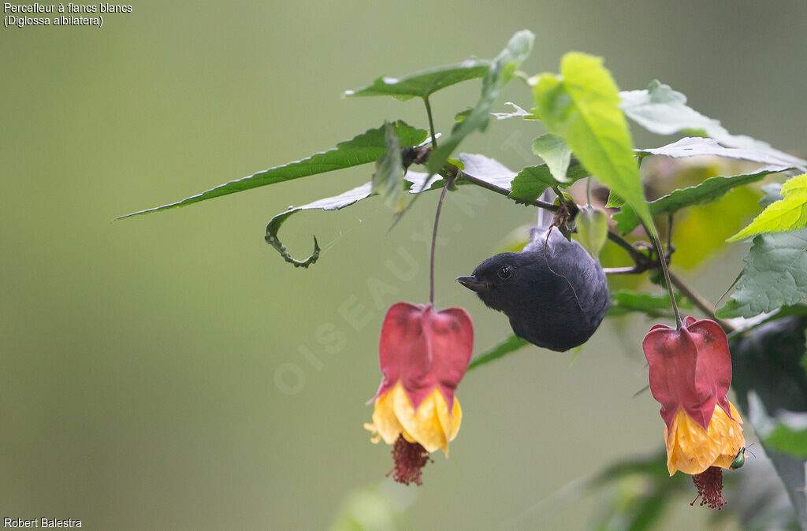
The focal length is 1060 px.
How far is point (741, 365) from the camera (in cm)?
45.7
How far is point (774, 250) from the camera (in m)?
0.38
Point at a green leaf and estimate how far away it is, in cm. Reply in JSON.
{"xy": [311, 164], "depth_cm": 37.6}
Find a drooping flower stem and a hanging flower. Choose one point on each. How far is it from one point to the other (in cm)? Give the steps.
Drooping flower stem: pixel (435, 241), depth ≈ 38.5 cm
Hanging flower: pixel (695, 402), depth ≈ 35.4 cm
Gap in the image plane ≈ 10.1 cm
Depth gap = 38.5 - 35.4 = 3.1 cm
Total distance = √(gap in the image plane² + depth gap²) = √(10.1² + 3.1²) = 10.6 cm
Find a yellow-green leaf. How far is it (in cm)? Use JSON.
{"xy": [593, 124], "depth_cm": 31.1}
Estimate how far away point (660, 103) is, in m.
0.33
